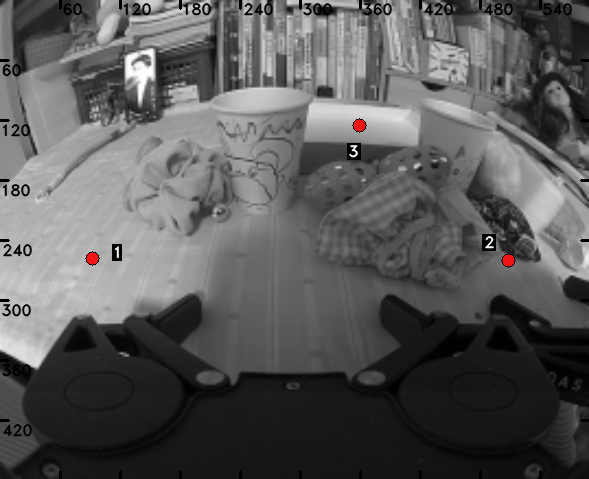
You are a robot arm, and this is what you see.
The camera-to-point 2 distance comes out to 0.179 m.
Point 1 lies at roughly 0.175 m from the camera.
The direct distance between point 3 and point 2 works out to 0.305 m.
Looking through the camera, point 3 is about 0.403 m away.
